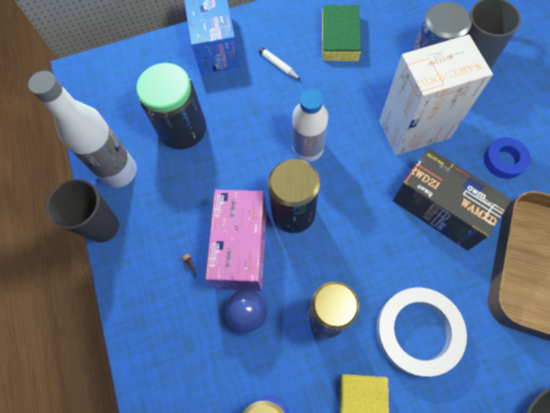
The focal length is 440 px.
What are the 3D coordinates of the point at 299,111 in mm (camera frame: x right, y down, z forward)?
(33, -130, 607)

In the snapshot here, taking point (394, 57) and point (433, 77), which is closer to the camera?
point (433, 77)

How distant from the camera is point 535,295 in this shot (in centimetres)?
61.6

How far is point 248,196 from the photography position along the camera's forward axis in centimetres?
60.9

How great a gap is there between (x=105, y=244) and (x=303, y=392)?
0.358 meters

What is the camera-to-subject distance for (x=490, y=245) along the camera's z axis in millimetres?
646

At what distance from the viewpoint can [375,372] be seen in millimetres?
592

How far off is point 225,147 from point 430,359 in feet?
1.424

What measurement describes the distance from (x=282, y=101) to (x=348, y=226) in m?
0.241

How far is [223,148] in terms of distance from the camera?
0.719 m

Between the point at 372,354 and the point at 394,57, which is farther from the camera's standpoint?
the point at 394,57

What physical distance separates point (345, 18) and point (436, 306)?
1.627ft

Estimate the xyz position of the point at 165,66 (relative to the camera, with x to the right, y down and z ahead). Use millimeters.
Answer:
(-155, -198, 629)

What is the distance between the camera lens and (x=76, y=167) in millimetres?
717

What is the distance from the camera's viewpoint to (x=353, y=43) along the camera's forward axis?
74.5 centimetres

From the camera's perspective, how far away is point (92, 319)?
4.343 ft

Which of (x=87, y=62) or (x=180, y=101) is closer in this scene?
(x=180, y=101)
